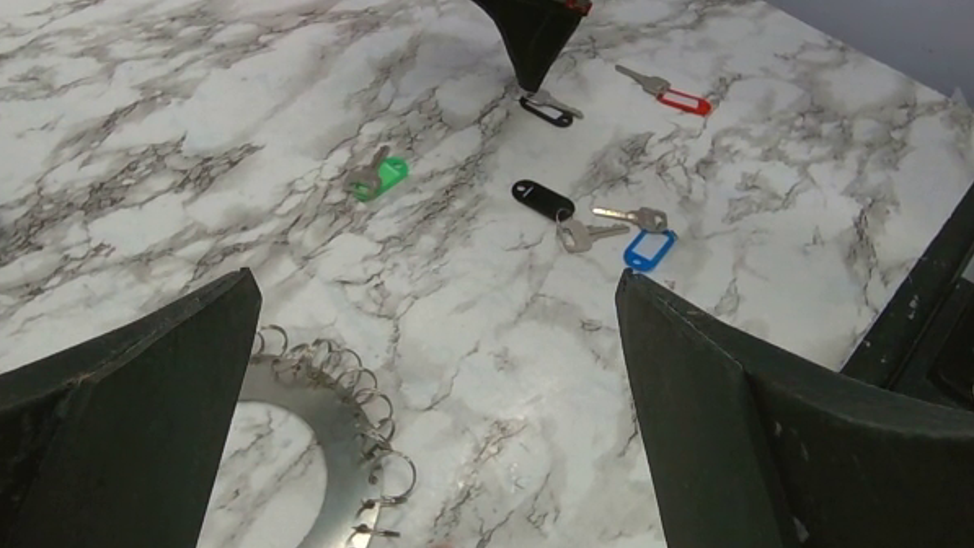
How far is the black oval-tagged key at (544,201) from the end effector fingertips (cm)? Answer in a sentence. The gap between the jaw tips and the black oval-tagged key at (544,201) is about 31.1 cm.
